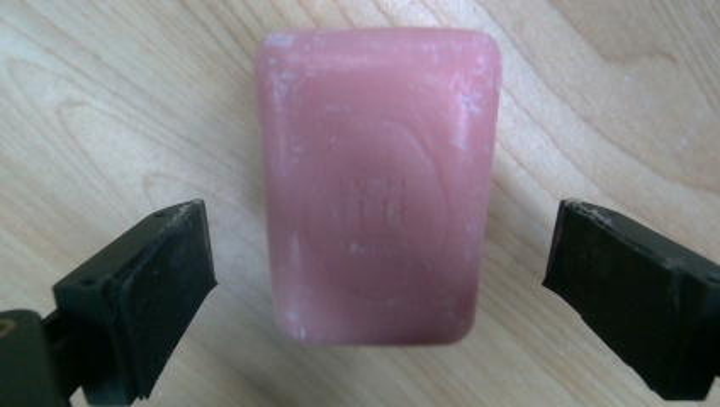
### would the pink soap bar be more than 0.02 m across
A) Yes
B) No
A) Yes

### What is the length of the pink soap bar at its widest or tallest, whichever is longer?
A) 0.320 m
B) 0.068 m
C) 0.693 m
D) 0.147 m
B) 0.068 m

### What's the camera's distance to the pink soap bar?
A) 0.048 m
B) 0.071 m
B) 0.071 m

